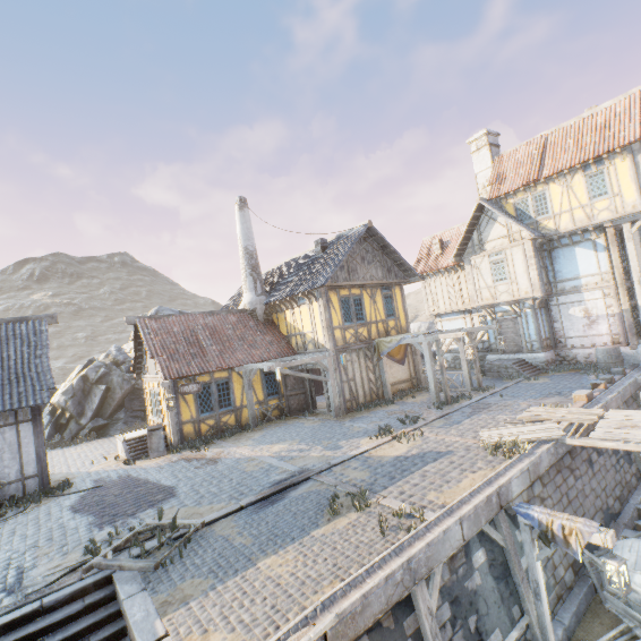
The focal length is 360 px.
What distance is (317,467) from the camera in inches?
414

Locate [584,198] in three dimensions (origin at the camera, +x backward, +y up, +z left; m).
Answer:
(-17.53, 5.89, -12.79)

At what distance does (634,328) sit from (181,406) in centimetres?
2086

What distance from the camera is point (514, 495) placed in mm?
7916

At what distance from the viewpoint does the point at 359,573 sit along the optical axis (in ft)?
18.3

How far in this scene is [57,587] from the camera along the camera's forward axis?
21.2 ft

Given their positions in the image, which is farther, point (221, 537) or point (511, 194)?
point (511, 194)

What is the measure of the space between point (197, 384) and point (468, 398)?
1153cm

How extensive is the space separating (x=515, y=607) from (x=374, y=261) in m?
14.4

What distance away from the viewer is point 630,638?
6997 millimetres

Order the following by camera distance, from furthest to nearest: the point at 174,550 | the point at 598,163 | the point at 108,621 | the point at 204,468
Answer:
1. the point at 598,163
2. the point at 204,468
3. the point at 174,550
4. the point at 108,621

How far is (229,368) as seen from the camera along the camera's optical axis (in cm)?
1662

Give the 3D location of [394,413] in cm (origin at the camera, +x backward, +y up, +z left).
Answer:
(-1530, -392, -311)

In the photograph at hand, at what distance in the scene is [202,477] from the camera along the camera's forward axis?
11169mm

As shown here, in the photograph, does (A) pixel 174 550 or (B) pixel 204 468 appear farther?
(B) pixel 204 468

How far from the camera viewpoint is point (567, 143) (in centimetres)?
1873

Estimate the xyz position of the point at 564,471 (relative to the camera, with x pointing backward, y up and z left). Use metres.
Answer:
(-9.84, -4.06, -6.55)

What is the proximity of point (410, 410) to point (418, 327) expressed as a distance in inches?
1991

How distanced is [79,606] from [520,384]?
17.5m

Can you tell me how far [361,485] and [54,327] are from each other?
274 ft

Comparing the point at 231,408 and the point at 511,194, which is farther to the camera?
the point at 511,194

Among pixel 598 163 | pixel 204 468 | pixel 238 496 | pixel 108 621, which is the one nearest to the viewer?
pixel 108 621

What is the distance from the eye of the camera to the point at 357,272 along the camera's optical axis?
17.8m
